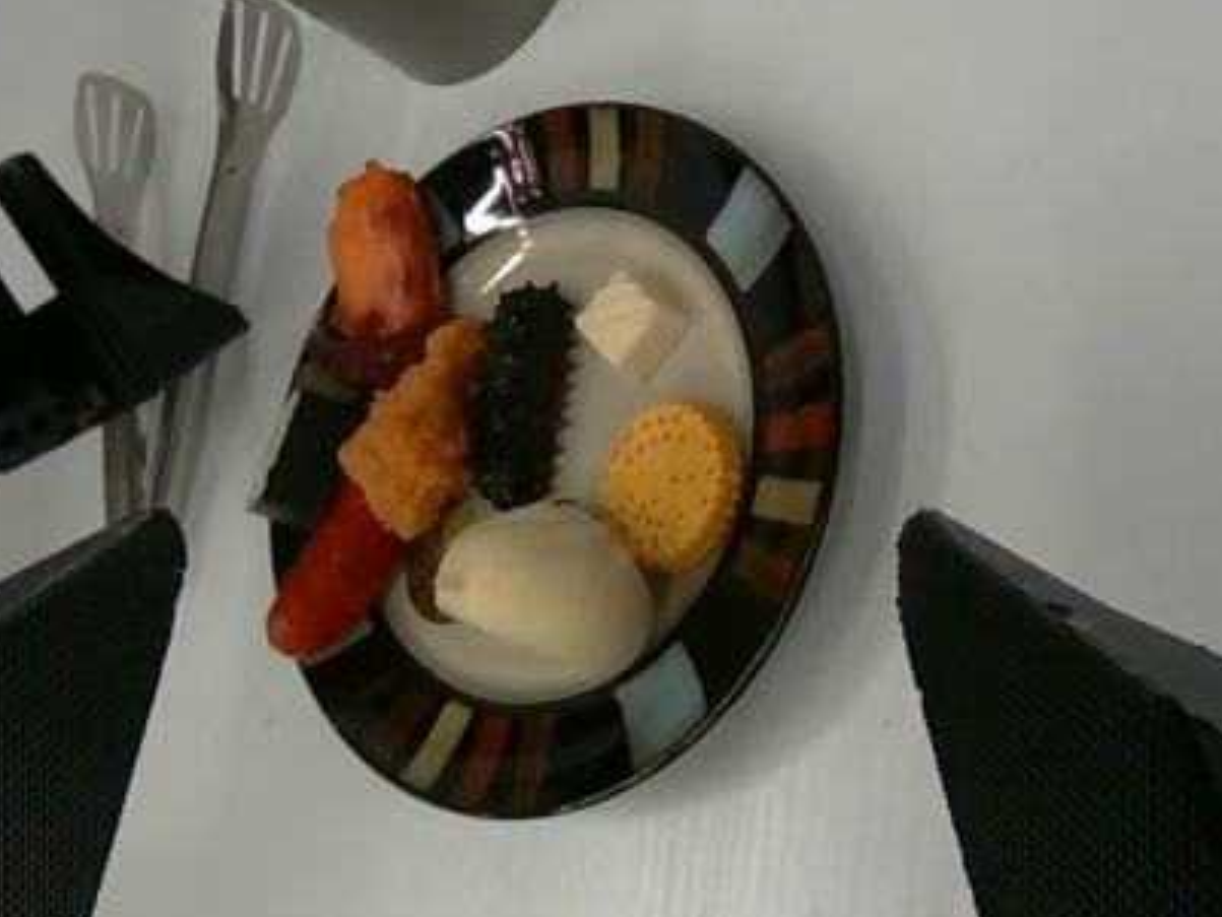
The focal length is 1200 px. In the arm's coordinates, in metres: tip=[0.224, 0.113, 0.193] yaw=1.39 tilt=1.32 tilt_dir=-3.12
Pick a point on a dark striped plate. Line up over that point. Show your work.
Dark striped plate: pixel (577, 187)
Going straight down, the gripper lands at: (1015, 672)
Error right in the picture ≈ -0.116 m
Error up in the picture ≈ 0.165 m
Picture right, in the arm's axes = (cos(yaw), sin(yaw)) = (cos(1.39), sin(1.39)) = (0.180, 0.984)
Picture up, in the arm's axes = (-sin(yaw), cos(yaw)) = (-0.984, 0.180)
Move = error right × picture right + error up × picture up = -0.116 × (0.180, 0.984) + 0.165 × (-0.984, 0.180) = (-0.183, -0.084) m
Goal = tip + move = (0.224, 0.113) + (-0.183, -0.084) = (0.041, 0.029) m
Length of the move = √((-0.183)² + (-0.084)²) = 0.201 m
Already lined up (within 0.02 m)? 0.201 ≥ 0.02, so no
